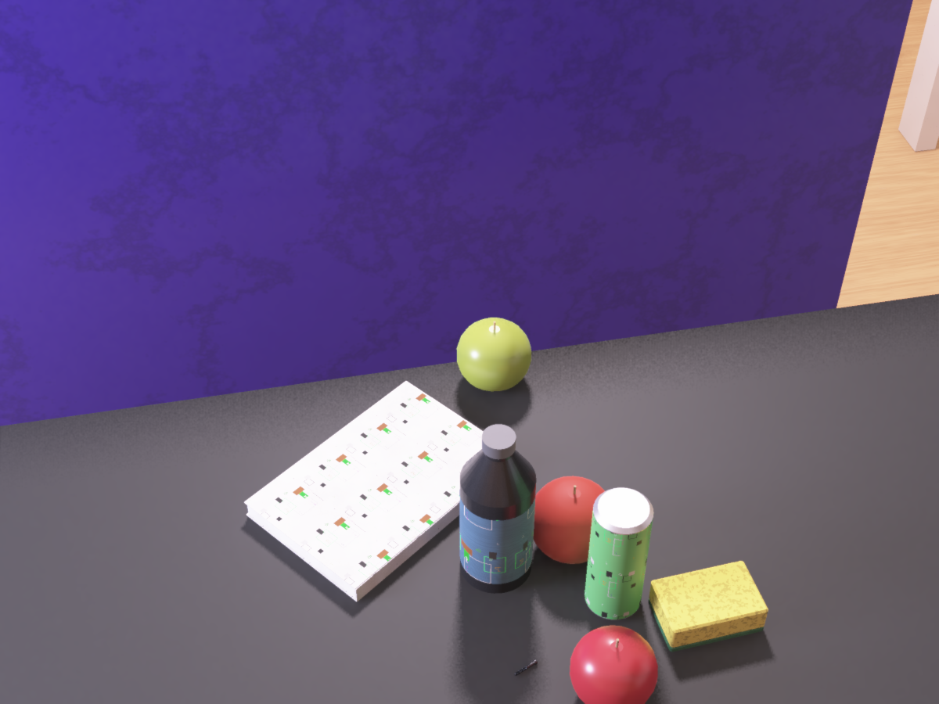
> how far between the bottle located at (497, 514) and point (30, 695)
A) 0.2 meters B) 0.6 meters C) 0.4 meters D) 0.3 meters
C
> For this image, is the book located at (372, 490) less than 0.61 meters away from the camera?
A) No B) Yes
A
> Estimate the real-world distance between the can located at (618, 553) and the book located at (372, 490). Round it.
0.3 meters
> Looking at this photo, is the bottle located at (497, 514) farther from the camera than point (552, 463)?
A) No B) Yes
A
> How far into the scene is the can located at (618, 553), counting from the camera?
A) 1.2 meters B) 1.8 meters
A
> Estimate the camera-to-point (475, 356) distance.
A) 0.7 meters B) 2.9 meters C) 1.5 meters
C
